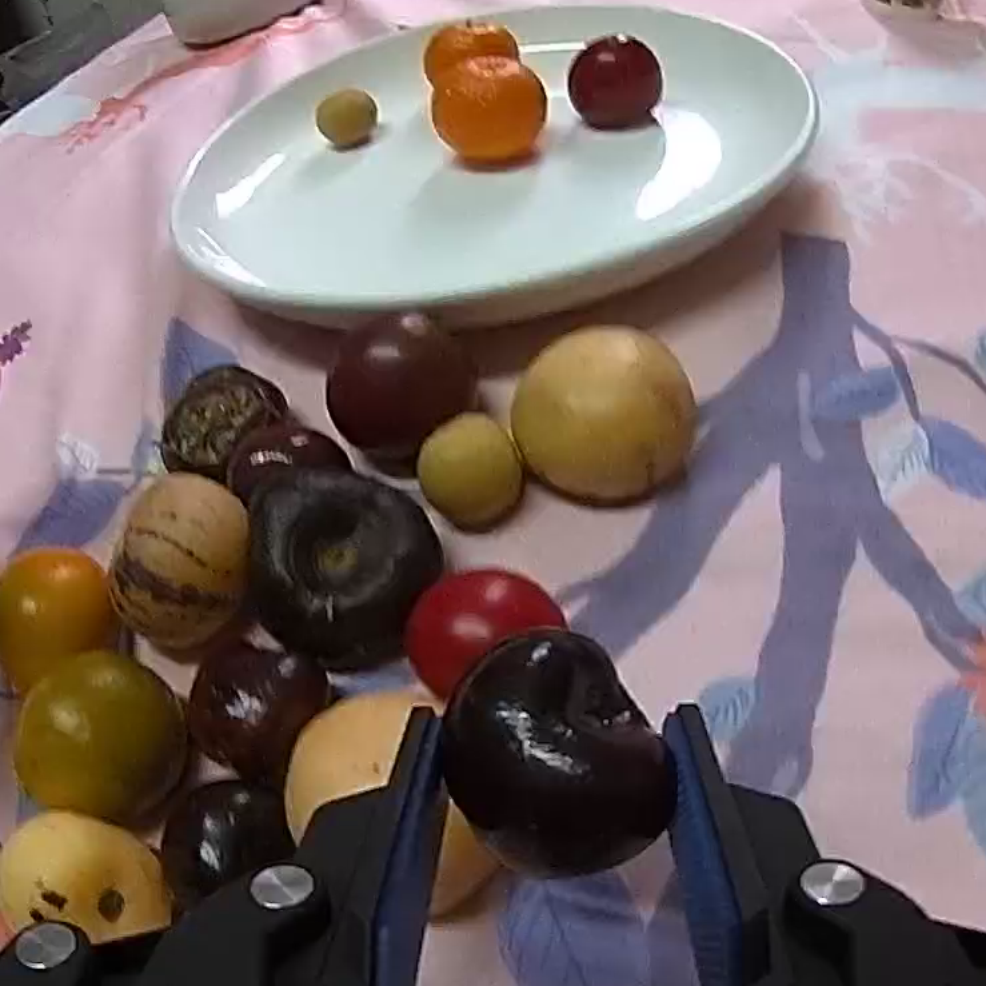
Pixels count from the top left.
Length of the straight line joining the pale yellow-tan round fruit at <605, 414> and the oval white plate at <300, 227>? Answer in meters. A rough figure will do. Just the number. 0.18
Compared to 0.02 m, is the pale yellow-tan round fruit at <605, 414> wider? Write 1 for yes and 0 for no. 1
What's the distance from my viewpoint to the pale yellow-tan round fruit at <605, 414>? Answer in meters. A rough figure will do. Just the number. 0.19
